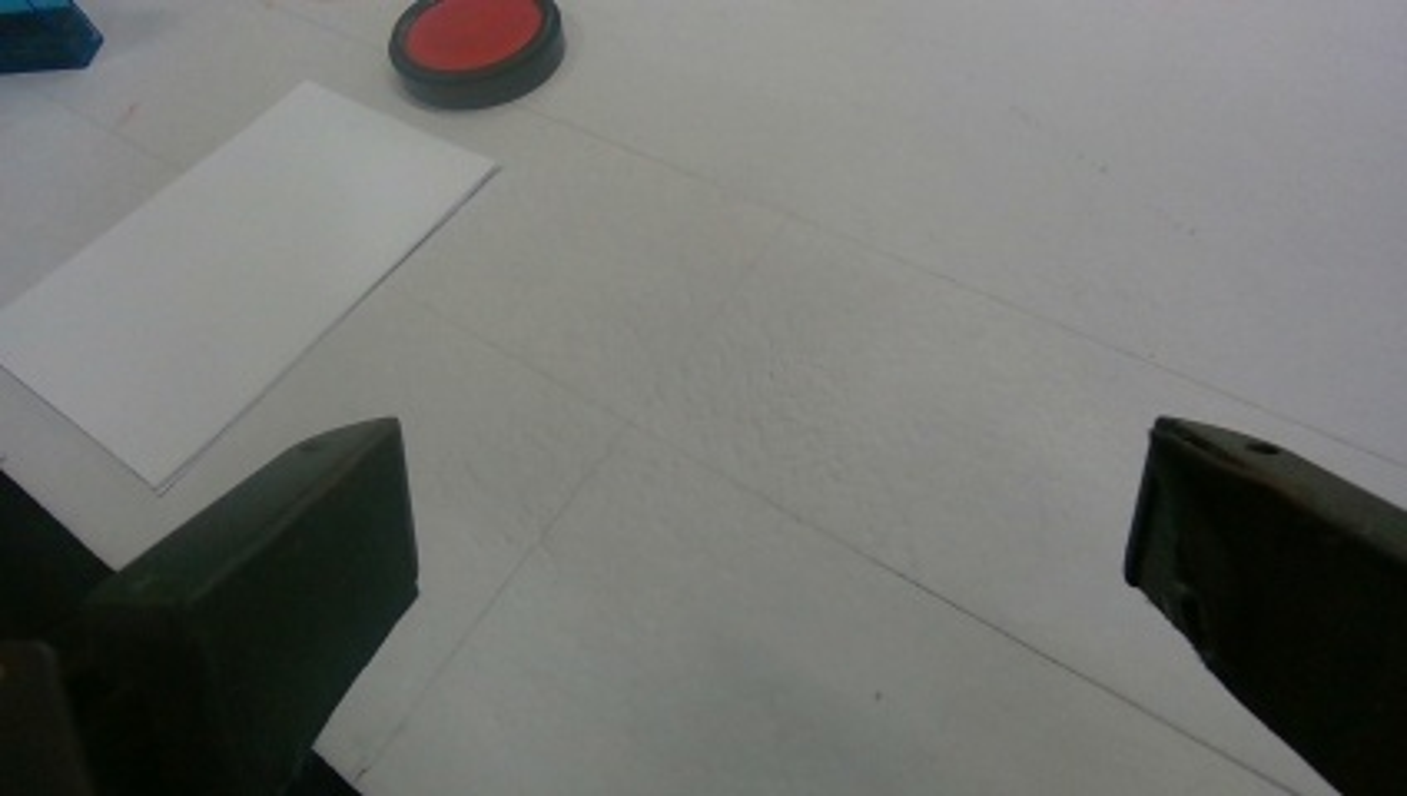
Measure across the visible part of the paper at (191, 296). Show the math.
Actual size ≈ 14.7 cm
Edges: (64, 414), (386, 117)
Size in pixels = √((386 − 64)² + (414 − 117)²) = 438 px
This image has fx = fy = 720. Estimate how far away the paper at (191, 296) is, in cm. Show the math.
Depth = focal length × actual size ÷ size in pixels = 720 × 14.7 ÷ 438 = 24.2 cm
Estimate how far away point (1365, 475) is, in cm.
18.2
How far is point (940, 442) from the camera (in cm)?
19.5
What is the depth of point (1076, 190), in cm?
23.8
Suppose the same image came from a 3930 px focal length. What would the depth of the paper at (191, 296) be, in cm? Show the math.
Depth = focal length × actual size ÷ size in pixels = 3930 × 14.7 ÷ 438 = 131.9 cm
